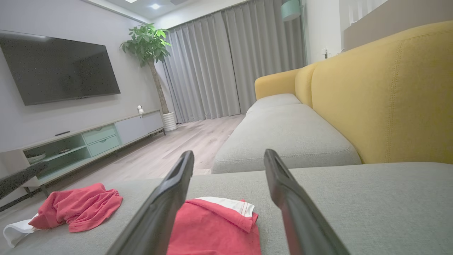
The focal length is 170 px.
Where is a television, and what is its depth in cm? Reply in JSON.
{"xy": [59, 67], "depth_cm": 194.7}
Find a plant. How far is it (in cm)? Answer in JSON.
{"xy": [146, 39], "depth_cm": 303.9}
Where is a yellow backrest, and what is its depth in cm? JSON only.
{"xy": [389, 99], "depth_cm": 46.5}
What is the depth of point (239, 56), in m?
3.575
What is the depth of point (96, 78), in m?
2.379
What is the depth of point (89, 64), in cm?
229.2
